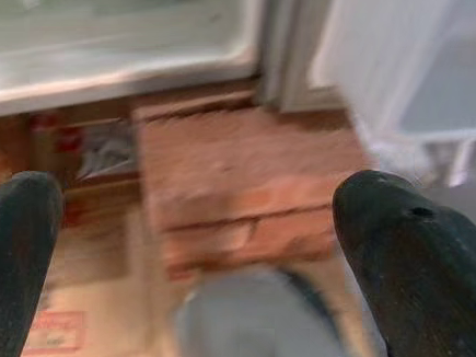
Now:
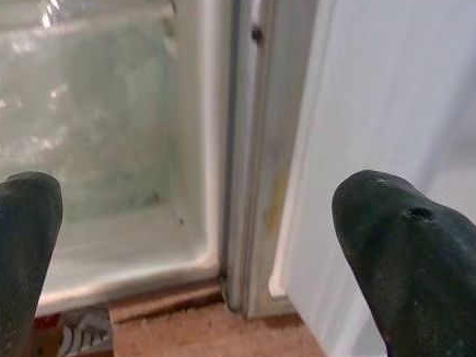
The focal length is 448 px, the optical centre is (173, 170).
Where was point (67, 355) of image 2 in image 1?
[88, 175]
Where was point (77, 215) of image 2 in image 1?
[103, 7]
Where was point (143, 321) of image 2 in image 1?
[172, 119]
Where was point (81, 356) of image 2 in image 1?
[103, 176]
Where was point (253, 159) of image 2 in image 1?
out of view
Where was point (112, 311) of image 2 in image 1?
[139, 109]
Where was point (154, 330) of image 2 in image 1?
[183, 127]
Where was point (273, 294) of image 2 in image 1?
[311, 85]
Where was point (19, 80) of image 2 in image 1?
out of view
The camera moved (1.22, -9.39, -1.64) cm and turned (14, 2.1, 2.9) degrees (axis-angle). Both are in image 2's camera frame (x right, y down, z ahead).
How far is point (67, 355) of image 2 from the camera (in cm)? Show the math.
In image 1: (88, 175)
Lens distortion: small
With the camera's turn undone = (88, 175) rotated by (-14, -2.1, -2.9) degrees = (71, 292)
Disparity in y = 292 - 355 = -63 px
Pixels from centre = 292 - 170 = 122 px
Depth = (focal length × move down - pixels from centre × move ahead) / disparity = (448 × (-9.39) - 122 × (-1.64)) / (-63) = (-4206.72 - (-200.08)) / (-63) = -4006.64 / (-63) = 63.6 cm
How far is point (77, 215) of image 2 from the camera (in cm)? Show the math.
In image 1: (103, 7)
Lens distortion: small
With the camera's turn undone = (103, 7) rotated by (-14, -2.1, -2.9) degrees = (85, 126)
Disparity in y = 126 - 215 = -89 px
Pixels from centre = 126 - 170 = -44 px
Depth = (focal length × move down - pixels from centre × move ahead) / disparity = (448 × (-9.39) - (-44) × (-1.64)) / (-89) = (-4206.72 - 72.16) / (-89) = -4278.88 / (-89) = 48.1 cm
